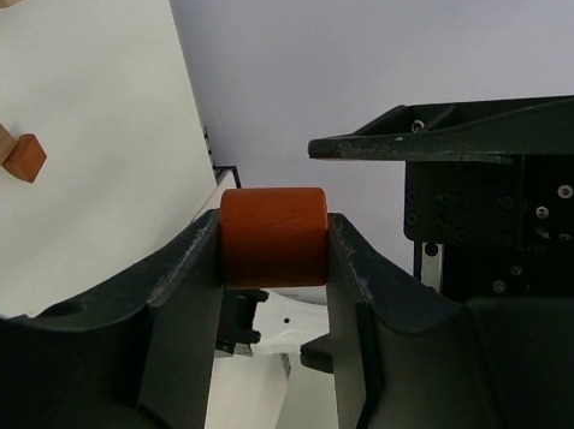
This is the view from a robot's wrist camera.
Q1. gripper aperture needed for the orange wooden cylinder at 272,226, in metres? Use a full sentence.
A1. The width across the orange wooden cylinder at 272,226 works out to 0.028 m.

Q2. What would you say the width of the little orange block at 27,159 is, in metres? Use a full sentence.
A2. The span of the little orange block at 27,159 from edge to edge is 0.027 m.

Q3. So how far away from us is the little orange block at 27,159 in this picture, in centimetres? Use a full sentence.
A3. The little orange block at 27,159 has a depth from the camera of 39.2 cm.

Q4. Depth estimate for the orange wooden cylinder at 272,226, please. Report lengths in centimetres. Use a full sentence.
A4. In this image, the depth of the orange wooden cylinder at 272,226 is roughly 12.4 cm.

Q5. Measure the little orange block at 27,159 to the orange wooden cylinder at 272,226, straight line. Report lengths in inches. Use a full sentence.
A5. The direct distance between the little orange block at 27,159 and the orange wooden cylinder at 272,226 works out to 13.7 in.

